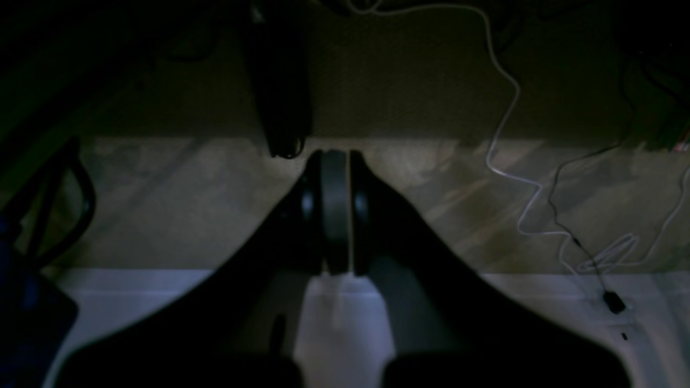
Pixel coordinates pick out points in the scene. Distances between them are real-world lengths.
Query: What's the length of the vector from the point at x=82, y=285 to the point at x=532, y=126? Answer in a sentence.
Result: The distance of the point at x=82, y=285 from the point at x=532, y=126 is about 159.1 cm.
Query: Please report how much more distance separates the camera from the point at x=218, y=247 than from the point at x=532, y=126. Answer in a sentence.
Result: The extra depth of the point at x=218, y=247 over the point at x=532, y=126 is 29.2 cm.
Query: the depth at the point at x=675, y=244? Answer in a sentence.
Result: The distance between the lens and the point at x=675, y=244 is 109.2 cm.
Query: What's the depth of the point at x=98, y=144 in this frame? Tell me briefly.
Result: The depth at the point at x=98, y=144 is 75.7 cm.
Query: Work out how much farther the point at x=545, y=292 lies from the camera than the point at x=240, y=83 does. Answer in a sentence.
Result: Subtracting the depth of the point at x=240, y=83 from that of the point at x=545, y=292 gives 47.8 cm.
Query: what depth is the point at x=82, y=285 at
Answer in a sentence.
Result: The point at x=82, y=285 lies at roughly 109.7 cm from the camera.
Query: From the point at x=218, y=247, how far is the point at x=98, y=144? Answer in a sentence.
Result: Measured point to point, the point at x=218, y=247 and the point at x=98, y=144 are 46.3 cm apart.
